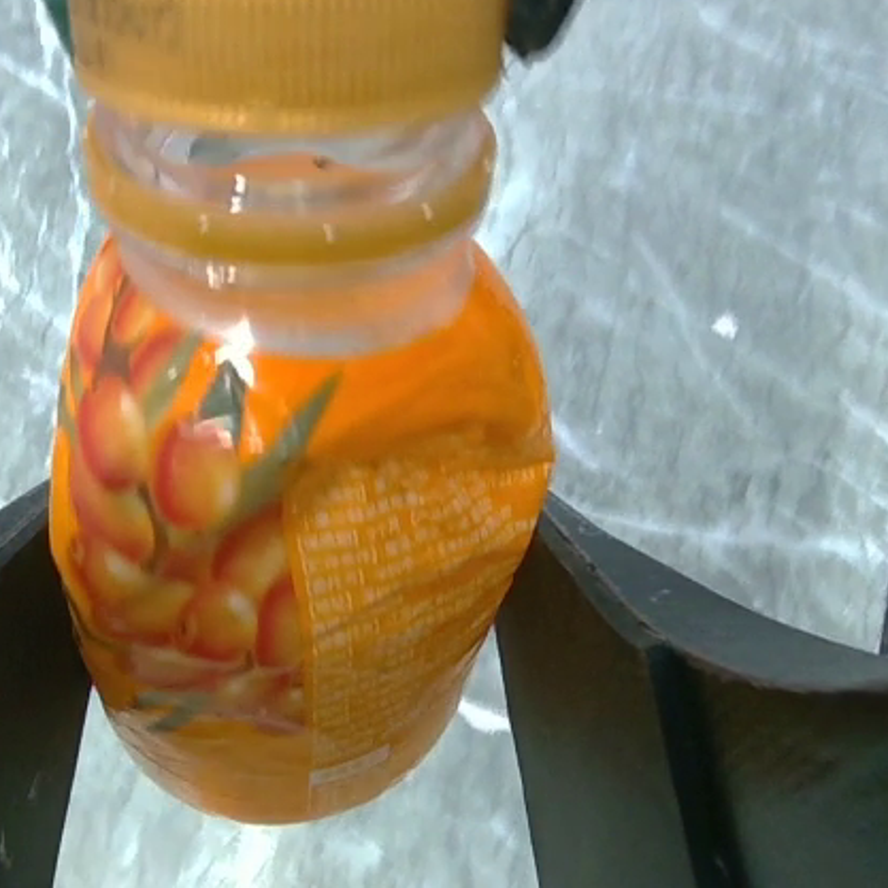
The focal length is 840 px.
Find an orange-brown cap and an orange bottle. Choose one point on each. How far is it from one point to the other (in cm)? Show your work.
Orange-brown cap: pixel (292, 5), depth ≈ 5.8 cm
Orange bottle: pixel (303, 441), depth ≈ 7.9 cm
Offset across the image ≈ 3.2 cm
Depth offset = 7.9 − 5.8 = 2.1 cm
Straight-line distance = √(offset across the image² + depth offset²) = √(3.2² + 2.1²) = 3.8 cm
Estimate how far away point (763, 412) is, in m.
0.314
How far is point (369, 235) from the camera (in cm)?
7.2
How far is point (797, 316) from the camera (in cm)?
33.0
